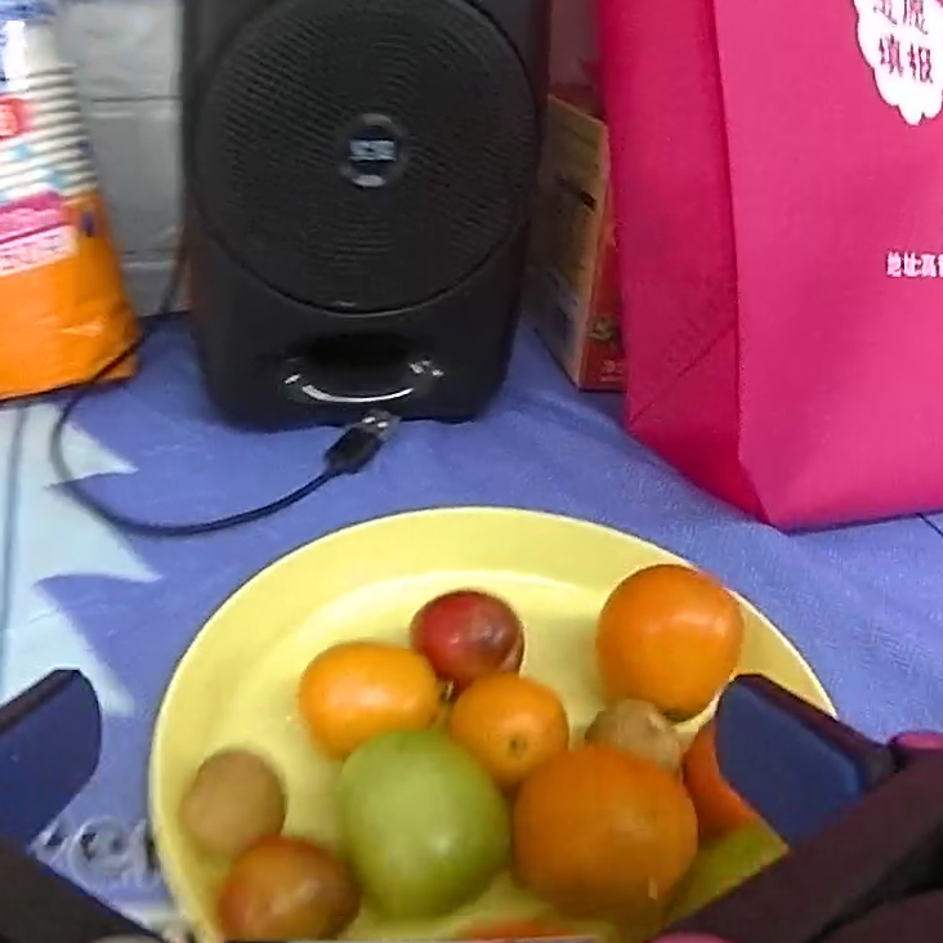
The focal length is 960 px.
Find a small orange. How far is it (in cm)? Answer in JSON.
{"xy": [365, 688], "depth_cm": 23.2}
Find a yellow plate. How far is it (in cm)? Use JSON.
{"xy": [357, 584], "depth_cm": 28.7}
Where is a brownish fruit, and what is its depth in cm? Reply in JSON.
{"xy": [286, 892], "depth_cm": 18.8}
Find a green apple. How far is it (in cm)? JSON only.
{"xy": [421, 810], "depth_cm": 19.7}
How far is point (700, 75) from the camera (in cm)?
27.8
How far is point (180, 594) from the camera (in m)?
0.287
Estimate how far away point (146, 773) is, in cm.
23.1
